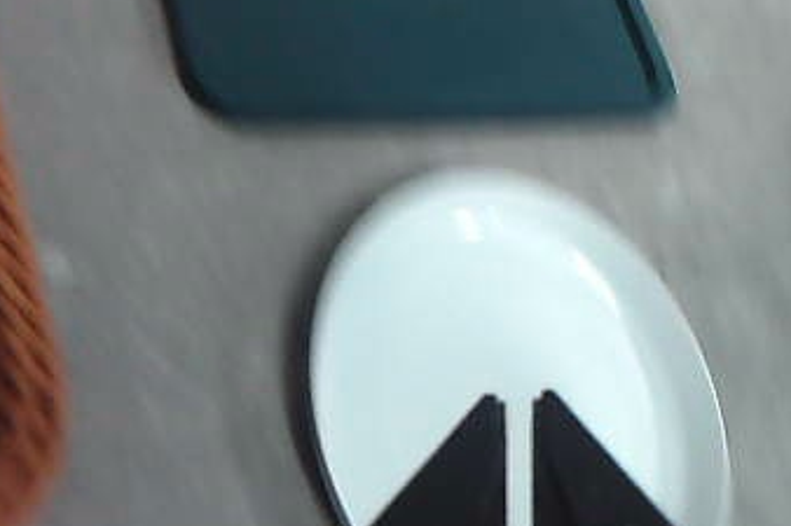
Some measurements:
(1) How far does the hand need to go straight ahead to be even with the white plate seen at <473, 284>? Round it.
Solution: about 27 centimetres
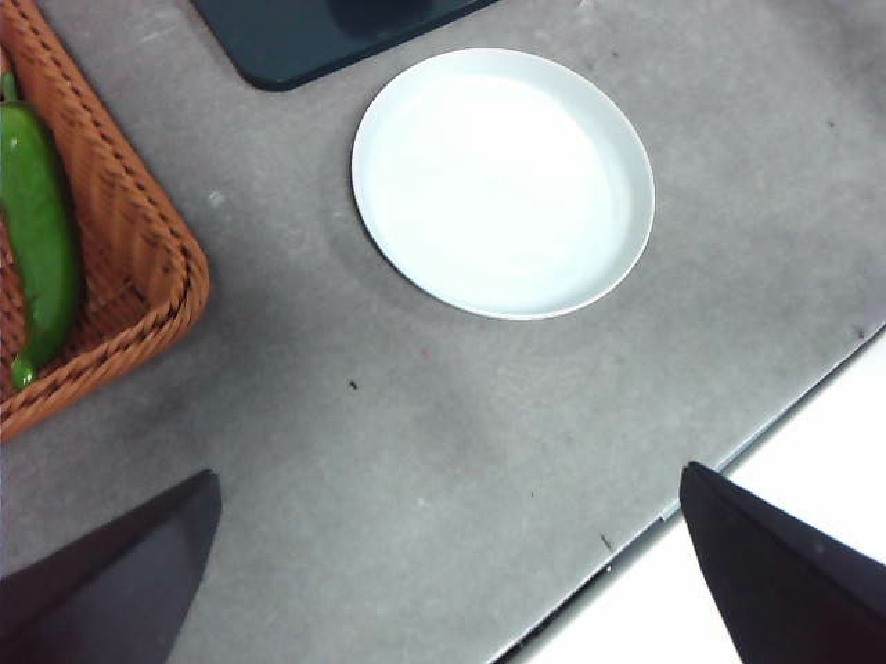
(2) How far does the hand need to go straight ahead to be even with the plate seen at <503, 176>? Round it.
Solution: about 30 centimetres
